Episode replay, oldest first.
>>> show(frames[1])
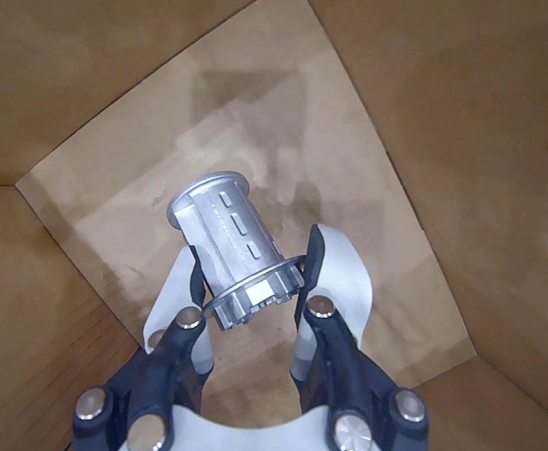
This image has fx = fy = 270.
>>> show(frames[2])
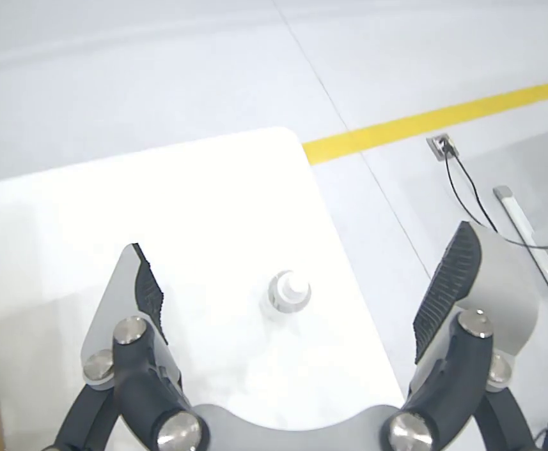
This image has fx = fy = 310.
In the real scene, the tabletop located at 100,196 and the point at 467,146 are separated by 137.5 cm, point to point.
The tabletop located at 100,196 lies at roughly 37.5 cm from the camera.
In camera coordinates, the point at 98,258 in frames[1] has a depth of 19.1 cm.
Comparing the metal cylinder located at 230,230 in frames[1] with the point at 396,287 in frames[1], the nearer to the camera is the metal cylinder located at 230,230 in frames[1].
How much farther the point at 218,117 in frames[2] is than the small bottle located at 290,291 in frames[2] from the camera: 80.8 cm.
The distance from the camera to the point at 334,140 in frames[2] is 117.4 cm.
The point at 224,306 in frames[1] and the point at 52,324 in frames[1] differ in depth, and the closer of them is the point at 224,306 in frames[1].
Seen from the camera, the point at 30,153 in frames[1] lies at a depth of 16.0 cm.
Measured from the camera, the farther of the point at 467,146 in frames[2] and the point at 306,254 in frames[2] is the point at 467,146 in frames[2].
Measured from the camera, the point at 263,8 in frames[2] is 137.4 cm away.
